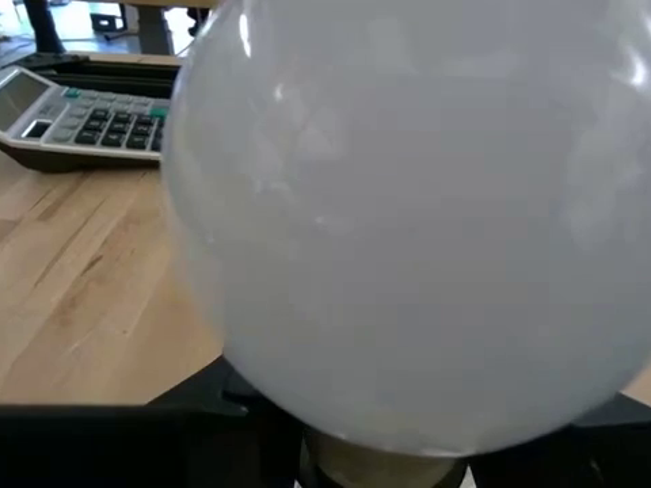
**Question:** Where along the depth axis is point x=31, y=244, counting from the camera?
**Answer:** 18.8 centimeters.

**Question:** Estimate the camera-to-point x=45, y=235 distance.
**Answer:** 19.2 centimeters.

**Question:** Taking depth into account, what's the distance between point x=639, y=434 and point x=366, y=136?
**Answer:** 4.1 centimeters.

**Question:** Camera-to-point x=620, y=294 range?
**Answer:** 4.9 centimeters.

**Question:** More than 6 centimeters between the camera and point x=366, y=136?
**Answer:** No.

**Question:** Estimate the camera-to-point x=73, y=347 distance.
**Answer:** 16.0 centimeters.

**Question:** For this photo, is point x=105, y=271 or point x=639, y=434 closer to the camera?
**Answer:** Point x=639, y=434.

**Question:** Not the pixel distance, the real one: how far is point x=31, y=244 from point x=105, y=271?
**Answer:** 3.6 centimeters.

